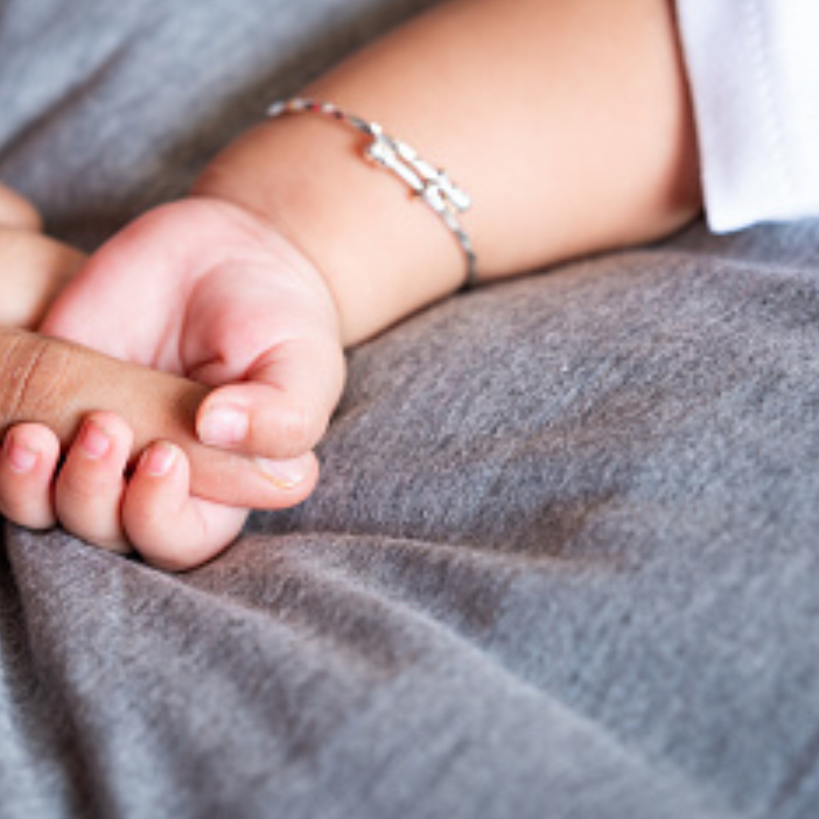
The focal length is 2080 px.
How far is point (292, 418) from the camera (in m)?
0.297
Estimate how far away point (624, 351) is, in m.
0.303
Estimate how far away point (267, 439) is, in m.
0.295
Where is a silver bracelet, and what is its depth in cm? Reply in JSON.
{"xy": [400, 169], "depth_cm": 33.3}
